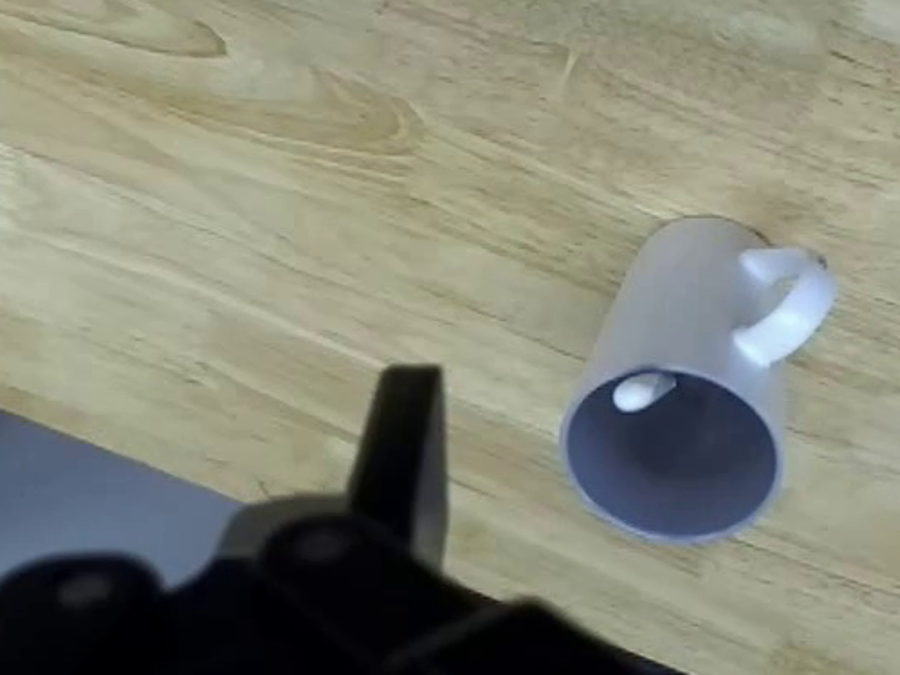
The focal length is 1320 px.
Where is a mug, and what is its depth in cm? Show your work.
Position in the image: (725, 298)
Opposite edges: (598, 343), (783, 416)
Apparent size = √((783 − 598)² + (416 − 343)²) = 199 px
True size ≈ 7.4 cm
Distance from the camera = focal length × true size / apparent size = 1320 × 7.4 / 199 = 49.1 cm
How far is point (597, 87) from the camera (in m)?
0.56
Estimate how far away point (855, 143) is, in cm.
55.2
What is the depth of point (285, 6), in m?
0.58
